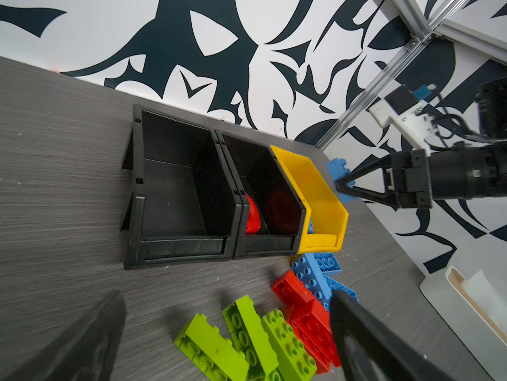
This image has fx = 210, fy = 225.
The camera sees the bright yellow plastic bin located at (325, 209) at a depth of 16.2 inches.
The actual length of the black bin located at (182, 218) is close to 7.4 inches.
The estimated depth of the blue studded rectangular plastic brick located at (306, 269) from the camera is 12.5 inches.
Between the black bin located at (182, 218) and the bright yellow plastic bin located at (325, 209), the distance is 11.0 inches.
